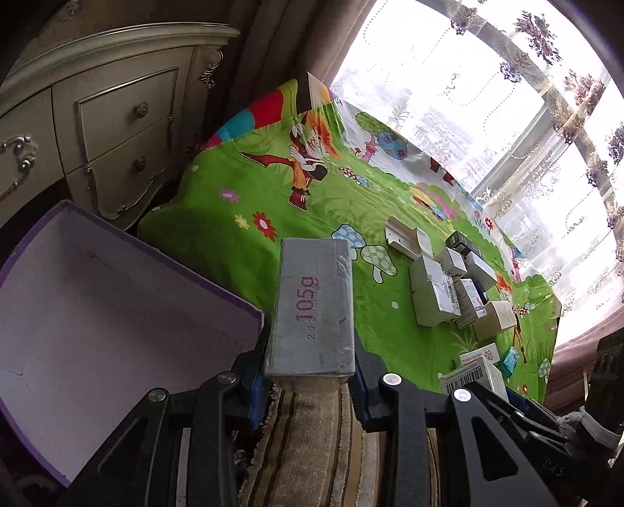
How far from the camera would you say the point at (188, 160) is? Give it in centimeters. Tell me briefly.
Looking through the camera, the point at (188, 160) is about 48.8 centimeters away.
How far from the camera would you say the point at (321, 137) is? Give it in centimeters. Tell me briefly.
Looking through the camera, the point at (321, 137) is about 42.7 centimeters away.
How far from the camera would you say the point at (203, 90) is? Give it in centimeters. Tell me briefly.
Looking through the camera, the point at (203, 90) is about 36.2 centimeters away.
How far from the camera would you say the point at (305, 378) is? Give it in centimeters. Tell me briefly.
Looking through the camera, the point at (305, 378) is about 8.4 centimeters away.
